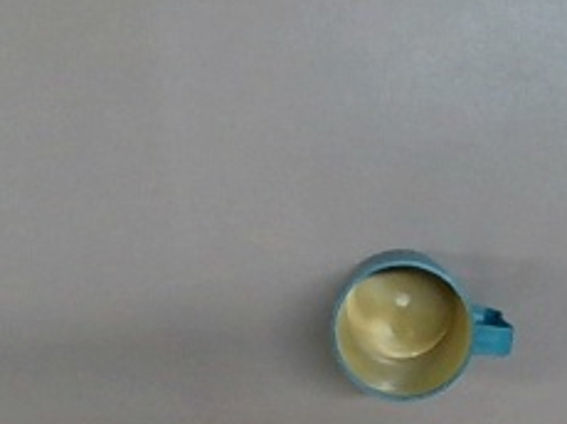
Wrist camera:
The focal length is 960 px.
Can I get the width of the cup?
9.7 cm

